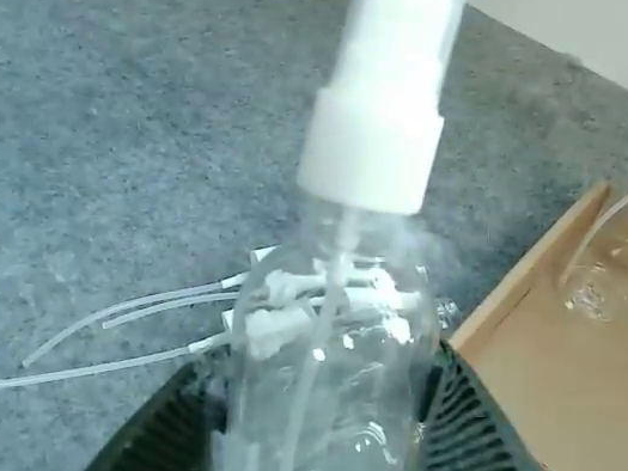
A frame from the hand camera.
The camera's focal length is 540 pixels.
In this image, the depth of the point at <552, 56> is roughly 42.6 centimeters.
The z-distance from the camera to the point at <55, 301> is 25.9 centimeters.
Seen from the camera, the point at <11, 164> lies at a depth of 31.7 centimeters.
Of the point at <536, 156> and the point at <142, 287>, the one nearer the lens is the point at <142, 287>.
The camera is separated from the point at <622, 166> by 34.5 centimeters.
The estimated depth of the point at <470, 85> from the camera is 39.4 centimeters.
